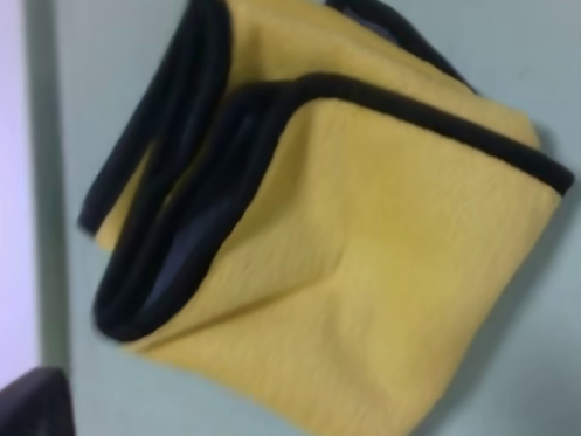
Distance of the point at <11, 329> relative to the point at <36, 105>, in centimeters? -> Roughly 8.8 centimeters
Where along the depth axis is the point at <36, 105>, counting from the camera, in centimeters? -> Roughly 29.1 centimeters
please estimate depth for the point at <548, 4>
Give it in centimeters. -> Roughly 30.3 centimeters
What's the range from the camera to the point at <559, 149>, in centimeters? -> Roughly 30.4 centimeters
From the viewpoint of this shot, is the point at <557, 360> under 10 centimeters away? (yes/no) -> No
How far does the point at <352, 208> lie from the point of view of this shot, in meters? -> Roughly 0.277 meters
